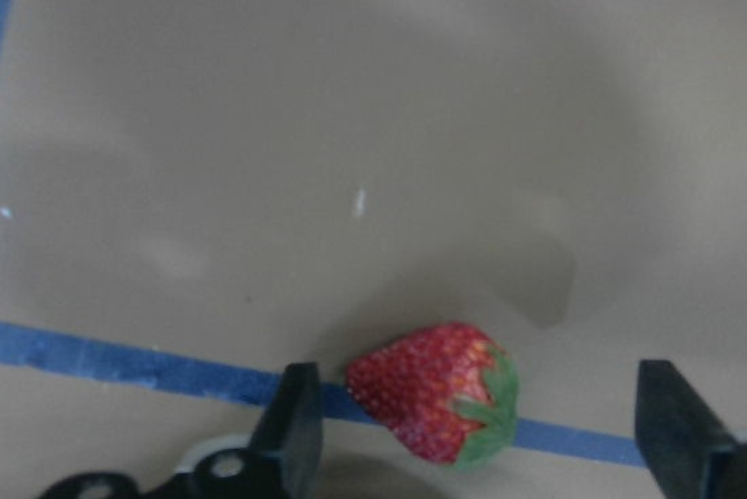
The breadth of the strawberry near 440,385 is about 3.0 cm.
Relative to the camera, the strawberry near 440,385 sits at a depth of 12.9 cm.
